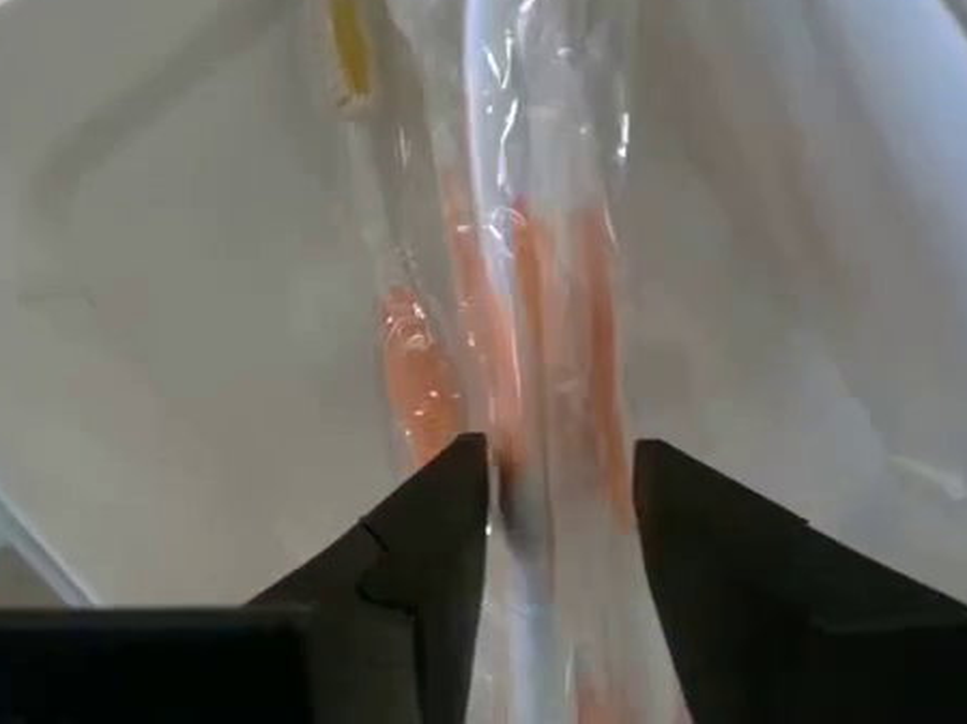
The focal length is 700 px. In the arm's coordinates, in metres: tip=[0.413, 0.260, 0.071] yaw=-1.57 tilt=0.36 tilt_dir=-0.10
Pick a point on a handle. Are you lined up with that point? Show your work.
Handle: at (555, 467)
Going straight down, the gripper lands at: (555, 455)
Gap right in the picture ≈ 0.000 m
Gap up in the picture ≈ -0.002 m
Picture right, in the arm's axes = (cos(yaw), sin(yaw)) = (cos(-1.57), sin(-1.57)) = (0.001, -1.000)
Picture up, in the arm's axes = (-sin(yaw), cos(yaw)) = (1.000, 0.001)
Move = gap right × picture right + gap up × picture up = 0.000 × (0.001, -1.000) + (-0.002) × (1.000, 0.001) = (-0.002, 0.000) m
New position = tip + move = (0.413, 0.260) + (-0.002, 0.000) = (0.411, 0.260) m
Length of the move = √((-0.002)² + 0.000²) = 0.002 m
Lined up (within 0.02 m)? 0.002 < 0.02, so yes
